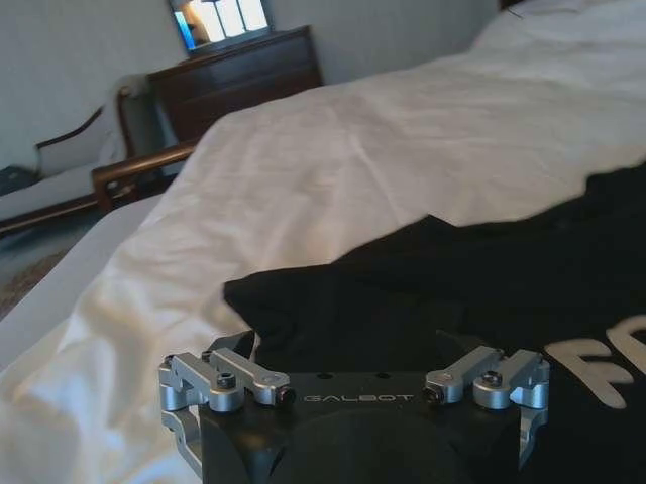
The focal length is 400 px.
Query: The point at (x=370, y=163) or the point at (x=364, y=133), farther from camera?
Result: The point at (x=364, y=133)
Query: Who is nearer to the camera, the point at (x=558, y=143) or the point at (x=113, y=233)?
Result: The point at (x=558, y=143)
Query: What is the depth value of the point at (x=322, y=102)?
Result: 1.119 m
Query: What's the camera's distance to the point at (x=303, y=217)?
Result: 0.465 m
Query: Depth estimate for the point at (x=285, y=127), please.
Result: 0.939 m
